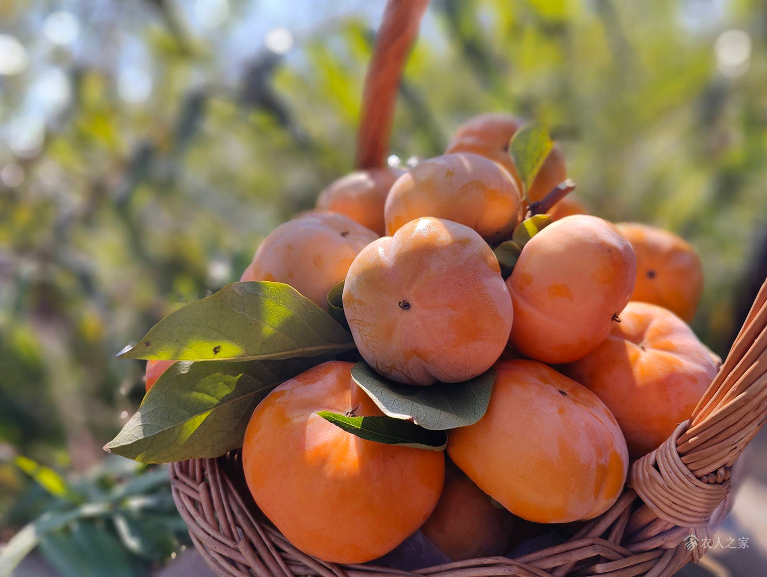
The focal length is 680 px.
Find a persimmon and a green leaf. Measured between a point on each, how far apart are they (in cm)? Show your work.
Persimmon: at (334, 471), depth ≈ 25.7 cm
Green leaf: at (244, 327), depth ≈ 29.0 cm
Offset across the image ≈ 6.7 cm
Depth offset = 29.0 − 25.7 = 3.3 cm
Straight-line distance = √(offset across the image² + depth offset²) = √(6.7² + 3.3²) = 7.5 cm
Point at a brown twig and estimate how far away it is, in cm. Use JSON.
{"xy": [551, 198], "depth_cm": 33.3}
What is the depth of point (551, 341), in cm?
29.2
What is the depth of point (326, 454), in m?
0.260
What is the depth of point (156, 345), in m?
0.274
